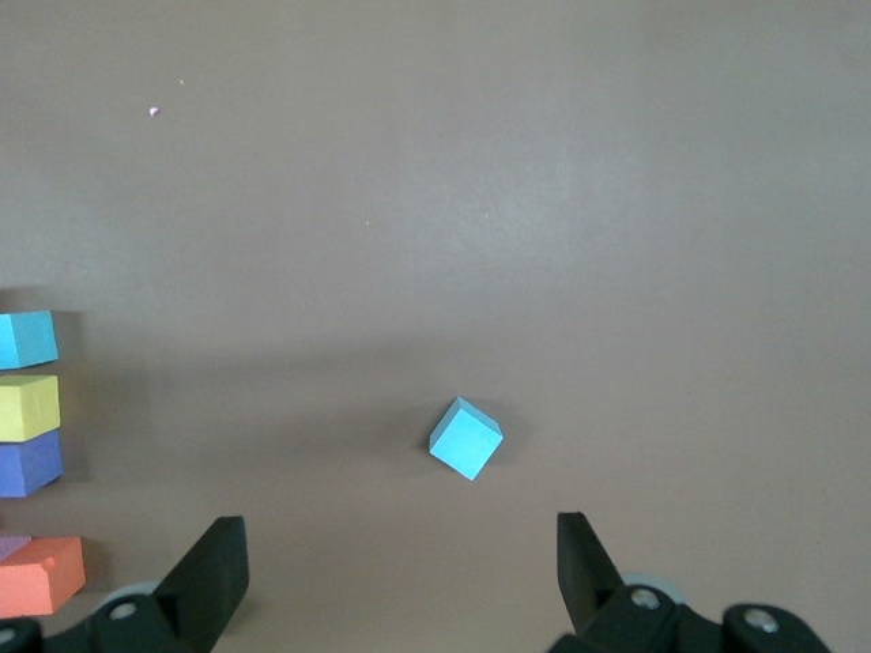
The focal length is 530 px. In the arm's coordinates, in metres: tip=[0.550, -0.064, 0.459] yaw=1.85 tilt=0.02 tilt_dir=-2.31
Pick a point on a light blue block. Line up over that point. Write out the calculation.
Light blue block: pixel (467, 436)
Where the gripper would land: (430, 339)
Error right in the picture: about 0.041 m
Error up in the picture: about -0.101 m
Picture right, in the arm's axes = (cos(yaw), sin(yaw)) = (cos(1.85), sin(1.85)) = (-0.276, 0.961)
Picture up, in the arm's axes = (-sin(yaw), cos(yaw)) = (-0.961, -0.276)
Move = error right * picture right + error up * picture up = 0.041 * (-0.276, 0.961) + (-0.101) * (-0.961, -0.276) = (0.086, 0.067) m
New position = tip + move = (0.550, -0.064) + (0.086, 0.067) = (0.636, 0.003) m
Distance to move = sqrt(0.086^2 + 0.067^2) = 0.109 m
Lined up to begin with (within 0.02 m)? 0.109 >= 0.02, so no
